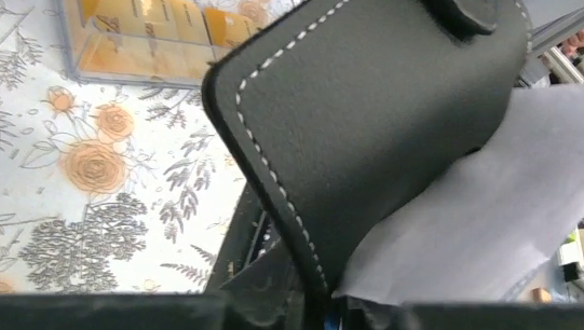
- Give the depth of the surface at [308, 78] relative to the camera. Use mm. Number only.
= 74
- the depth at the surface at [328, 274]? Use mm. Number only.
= 82
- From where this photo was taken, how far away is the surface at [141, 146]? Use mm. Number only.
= 367
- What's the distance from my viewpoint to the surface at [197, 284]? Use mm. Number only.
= 345
